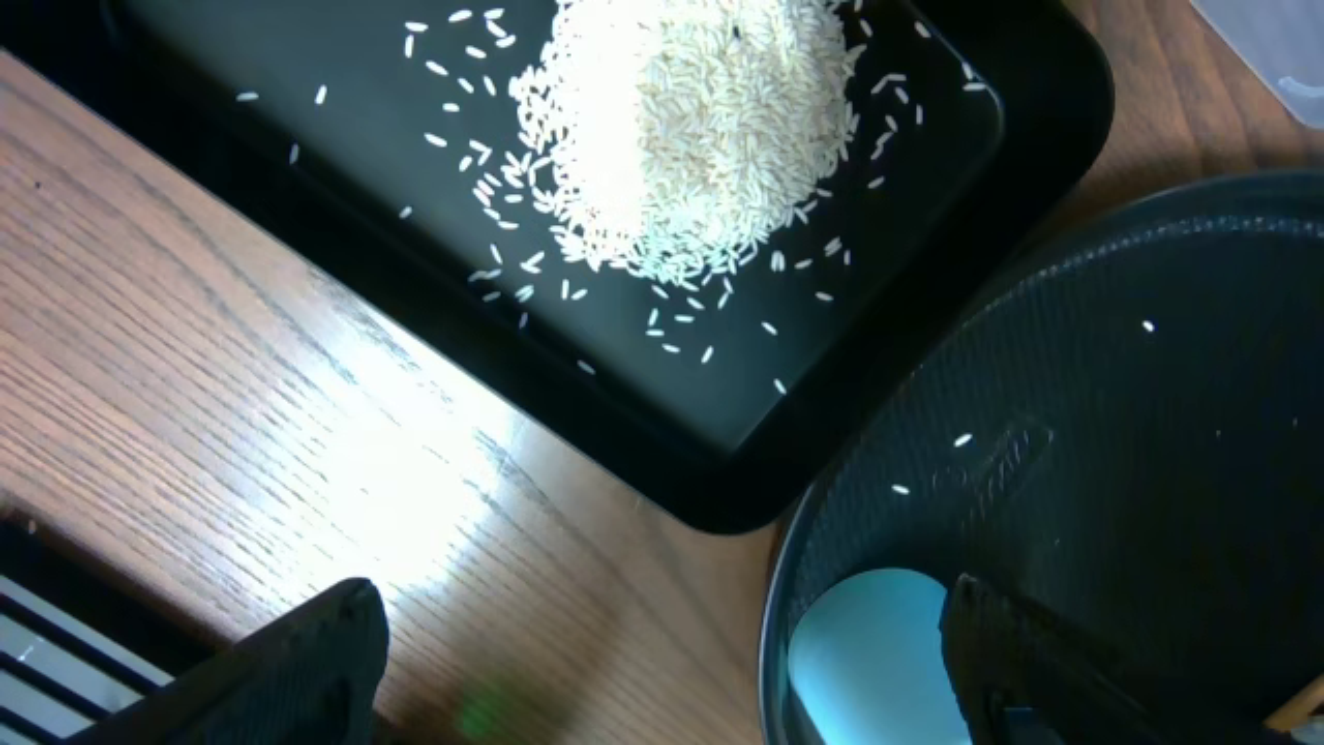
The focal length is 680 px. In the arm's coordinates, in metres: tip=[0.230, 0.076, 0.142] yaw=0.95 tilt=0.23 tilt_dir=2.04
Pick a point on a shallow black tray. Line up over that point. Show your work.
Shallow black tray: at (718, 445)
Where the gripper would land: (617, 364)
Offset right in the picture ≈ 0.038 m
Offset up in the picture ≈ -0.032 m
Picture right, in the arm's axes = (cos(yaw), sin(yaw)) = (cos(0.95), sin(0.95)) = (0.582, 0.813)
Picture up, in the arm's axes = (-sin(yaw), cos(yaw)) = (-0.813, 0.582)
Move = offset right × picture right + offset up × picture up = 0.038 × (0.582, 0.813) + (-0.032) × (-0.813, 0.582) = (0.048, 0.012) m
Goal = tip + move = (0.230, 0.076) + (0.048, 0.012) = (0.278, 0.088) m
Distance to move = √(0.048² + 0.012²) = 0.049 m
Lined up already (within 0.02 m)? 0.049 ≥ 0.02, so no
